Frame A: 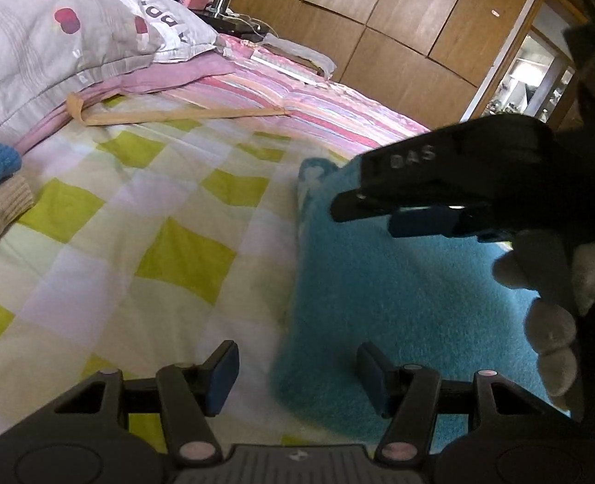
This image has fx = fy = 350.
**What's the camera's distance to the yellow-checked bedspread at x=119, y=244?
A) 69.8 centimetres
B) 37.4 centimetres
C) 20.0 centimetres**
C

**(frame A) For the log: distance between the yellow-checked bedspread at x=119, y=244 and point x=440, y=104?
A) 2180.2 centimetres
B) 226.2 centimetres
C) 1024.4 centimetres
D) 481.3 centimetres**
B

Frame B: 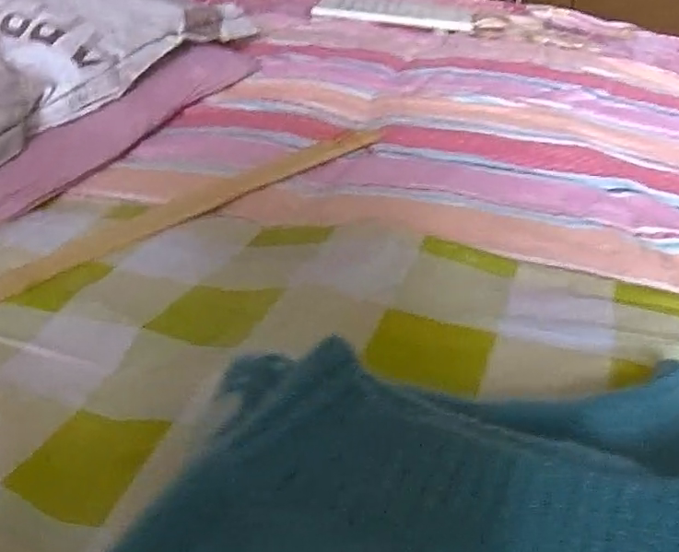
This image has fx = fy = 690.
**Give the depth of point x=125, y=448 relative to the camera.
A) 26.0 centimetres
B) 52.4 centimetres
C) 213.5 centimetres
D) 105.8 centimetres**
A

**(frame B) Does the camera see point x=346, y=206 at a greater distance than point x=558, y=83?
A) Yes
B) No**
B

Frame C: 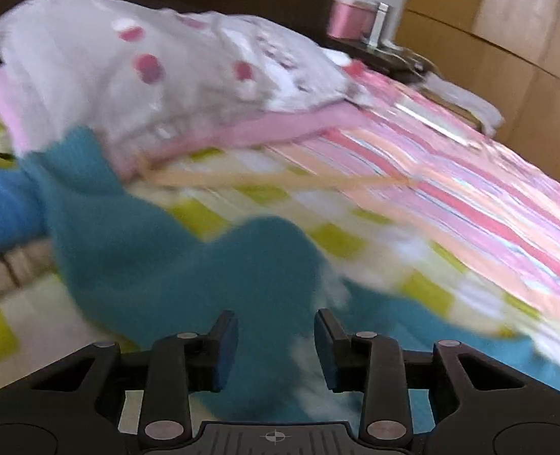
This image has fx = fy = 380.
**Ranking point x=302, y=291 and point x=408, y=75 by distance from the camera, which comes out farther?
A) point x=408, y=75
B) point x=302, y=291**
A

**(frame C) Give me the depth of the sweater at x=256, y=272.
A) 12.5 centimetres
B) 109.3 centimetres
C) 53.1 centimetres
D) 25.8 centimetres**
D

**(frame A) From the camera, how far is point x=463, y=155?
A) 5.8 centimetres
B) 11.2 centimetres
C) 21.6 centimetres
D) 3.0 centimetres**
B

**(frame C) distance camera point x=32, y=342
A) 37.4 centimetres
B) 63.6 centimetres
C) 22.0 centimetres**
C

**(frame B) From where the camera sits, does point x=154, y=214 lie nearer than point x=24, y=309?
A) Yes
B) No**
B

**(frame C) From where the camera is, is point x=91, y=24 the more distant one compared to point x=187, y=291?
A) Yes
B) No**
A

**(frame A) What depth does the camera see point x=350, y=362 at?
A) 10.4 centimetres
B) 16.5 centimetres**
B

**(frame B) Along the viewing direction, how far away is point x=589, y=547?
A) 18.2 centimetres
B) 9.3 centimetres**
A

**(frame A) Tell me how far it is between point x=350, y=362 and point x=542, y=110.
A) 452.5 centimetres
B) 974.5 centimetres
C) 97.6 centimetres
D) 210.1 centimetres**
A

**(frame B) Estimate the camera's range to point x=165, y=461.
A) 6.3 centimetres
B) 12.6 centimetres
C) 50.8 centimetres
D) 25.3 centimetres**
D

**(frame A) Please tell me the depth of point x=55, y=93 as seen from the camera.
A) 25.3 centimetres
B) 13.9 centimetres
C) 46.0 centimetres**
A

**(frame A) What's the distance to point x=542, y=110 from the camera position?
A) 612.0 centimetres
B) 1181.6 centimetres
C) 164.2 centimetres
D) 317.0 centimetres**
D

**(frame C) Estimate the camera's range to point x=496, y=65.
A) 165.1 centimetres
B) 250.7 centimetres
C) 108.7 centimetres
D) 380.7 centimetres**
A

